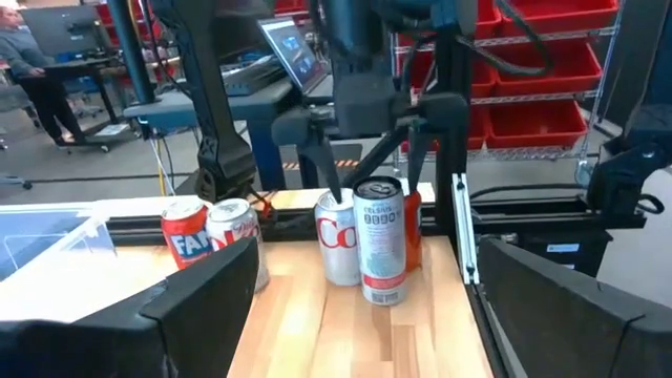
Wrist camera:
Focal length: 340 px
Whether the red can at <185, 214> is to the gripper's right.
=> Nope.
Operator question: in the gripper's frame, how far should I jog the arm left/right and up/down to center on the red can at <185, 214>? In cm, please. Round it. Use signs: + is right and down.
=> (-21, 12)
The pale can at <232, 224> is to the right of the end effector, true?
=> Nope.
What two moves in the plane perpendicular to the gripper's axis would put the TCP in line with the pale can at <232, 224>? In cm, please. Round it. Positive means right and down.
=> (-14, 12)
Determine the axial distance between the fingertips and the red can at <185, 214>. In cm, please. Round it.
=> 30
